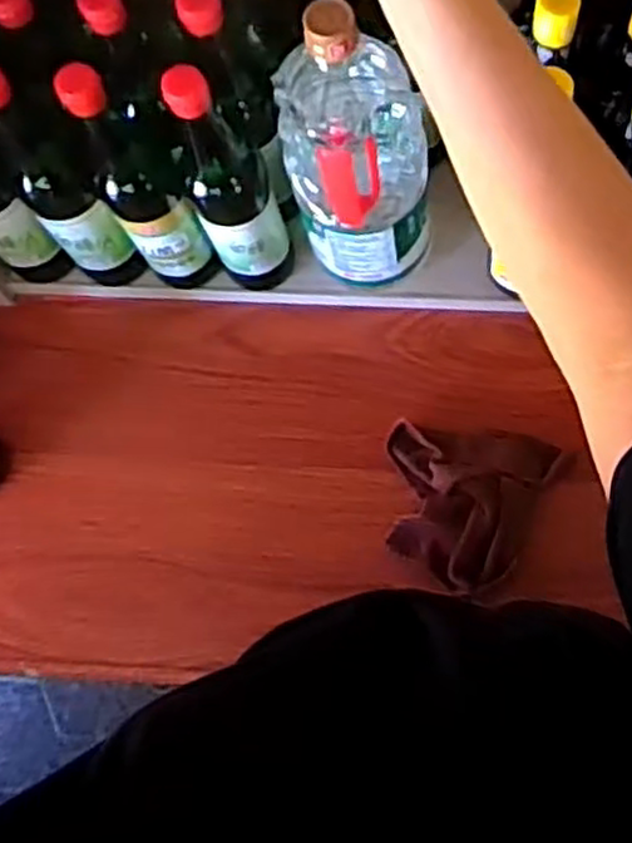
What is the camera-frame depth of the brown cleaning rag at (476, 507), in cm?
75.6
